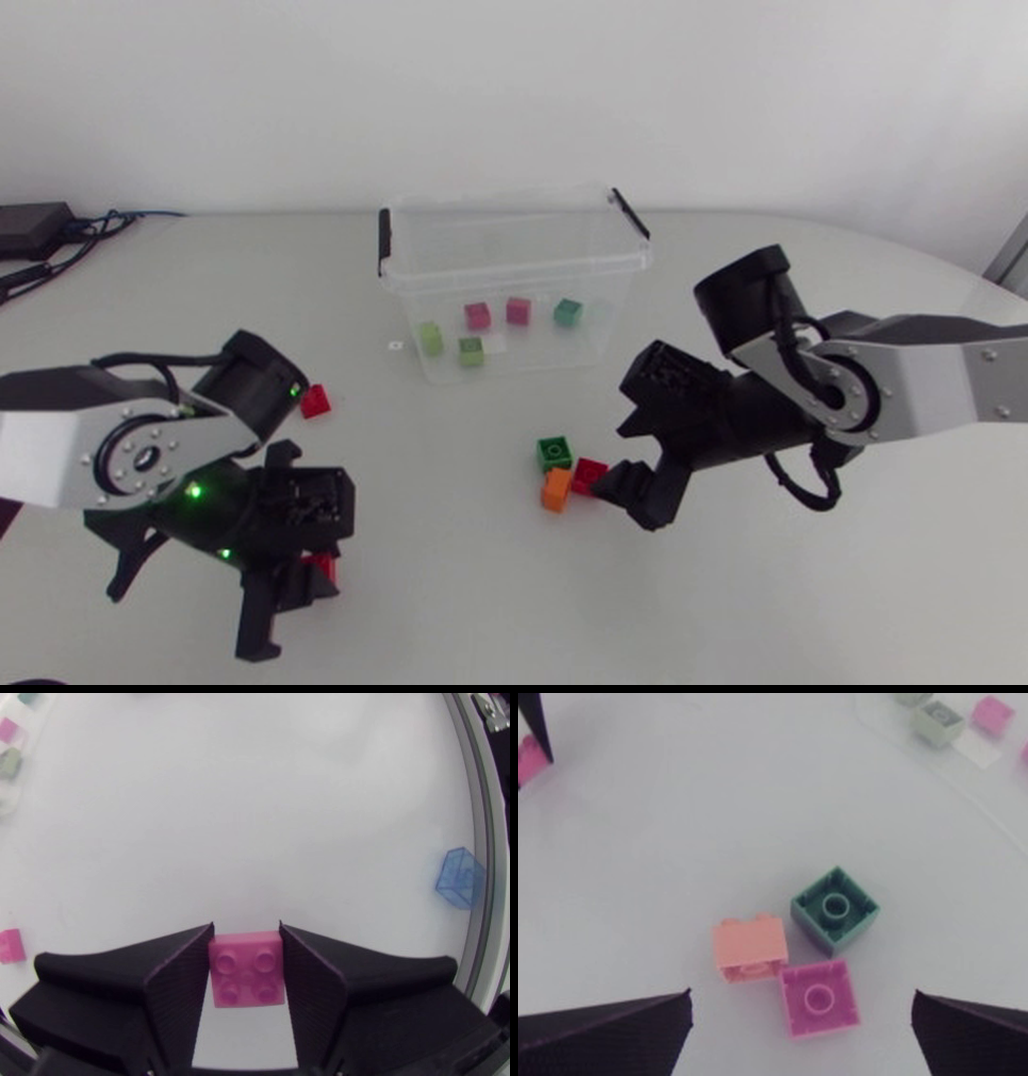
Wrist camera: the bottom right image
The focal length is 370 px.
Prompt: How wide is the orange brick at x=748, y=945, so I know how far to open the claw?
Response: 0.032 metres

Prompt: The orange brick at x=748, y=945 is how far from the dark green brick at x=835, y=911?
Response: 0.051 metres

Prompt: Is the orange brick at x=748, y=945 or the dark green brick at x=835, y=911 the nearer one?
Response: the orange brick

